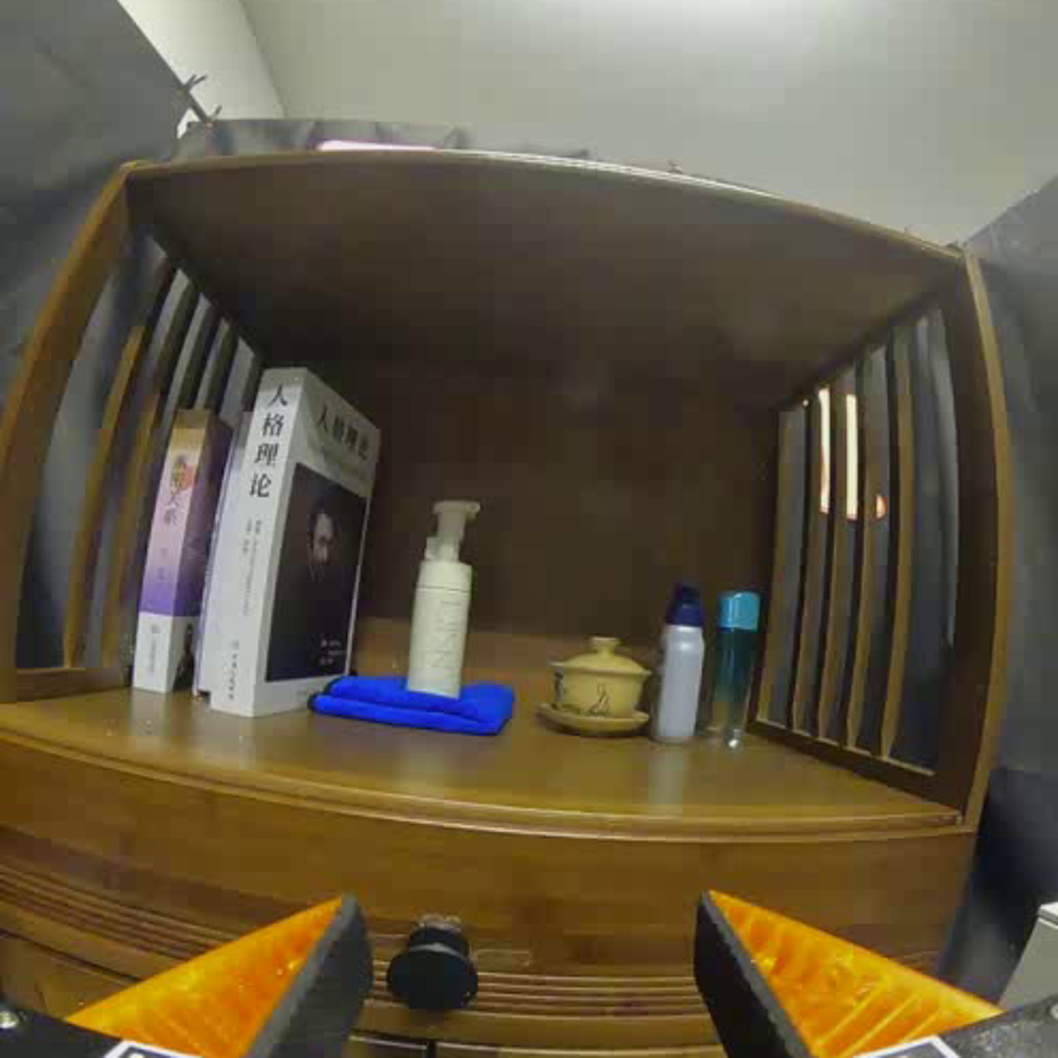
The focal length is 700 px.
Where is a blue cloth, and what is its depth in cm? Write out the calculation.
Position in the image: (355, 696)
Opposite edges: (314, 698), (510, 711)
Apparent size = sqrt((510 - 314)^2 + (711 - 698)^2) = 196 px
Real size ≈ 14.2 cm
Depth = focal length * real size / apparent size = 700 * 14.2 / 196 = 50.7 cm
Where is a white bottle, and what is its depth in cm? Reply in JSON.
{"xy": [440, 574], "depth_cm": 54.2}
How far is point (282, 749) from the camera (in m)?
0.346
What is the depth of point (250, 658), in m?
0.428
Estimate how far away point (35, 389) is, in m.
0.290
